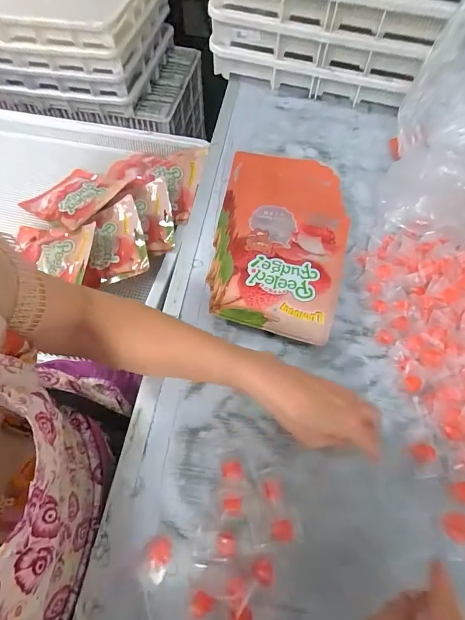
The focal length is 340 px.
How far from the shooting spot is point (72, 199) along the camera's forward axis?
657 millimetres

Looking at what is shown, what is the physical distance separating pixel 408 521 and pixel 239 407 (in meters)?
0.21

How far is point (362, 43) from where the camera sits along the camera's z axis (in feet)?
2.09

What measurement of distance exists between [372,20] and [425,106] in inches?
7.29

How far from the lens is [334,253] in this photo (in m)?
0.50

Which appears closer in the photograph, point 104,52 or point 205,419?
point 205,419

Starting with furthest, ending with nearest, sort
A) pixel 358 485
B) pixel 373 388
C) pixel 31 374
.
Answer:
1. pixel 373 388
2. pixel 358 485
3. pixel 31 374

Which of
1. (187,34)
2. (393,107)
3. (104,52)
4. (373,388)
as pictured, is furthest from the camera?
(187,34)

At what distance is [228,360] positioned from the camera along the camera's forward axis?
1.046ft

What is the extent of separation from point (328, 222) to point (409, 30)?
39.4 centimetres

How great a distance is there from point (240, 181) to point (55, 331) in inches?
16.43

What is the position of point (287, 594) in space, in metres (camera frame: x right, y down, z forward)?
(0.054, 0.278, 0.334)

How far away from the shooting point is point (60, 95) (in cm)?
104.9

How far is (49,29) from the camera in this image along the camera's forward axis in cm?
86.9

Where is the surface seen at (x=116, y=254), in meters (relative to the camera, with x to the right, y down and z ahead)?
(-0.197, -0.095, 0.583)

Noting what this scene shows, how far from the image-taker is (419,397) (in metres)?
0.42

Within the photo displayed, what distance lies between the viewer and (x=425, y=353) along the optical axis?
43.5 cm

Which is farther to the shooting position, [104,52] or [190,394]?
[104,52]

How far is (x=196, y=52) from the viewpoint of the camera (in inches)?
51.62

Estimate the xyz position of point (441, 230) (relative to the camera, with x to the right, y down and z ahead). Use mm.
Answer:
(294, -112, 482)

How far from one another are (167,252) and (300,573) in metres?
0.49

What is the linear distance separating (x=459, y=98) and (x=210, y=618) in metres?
0.74
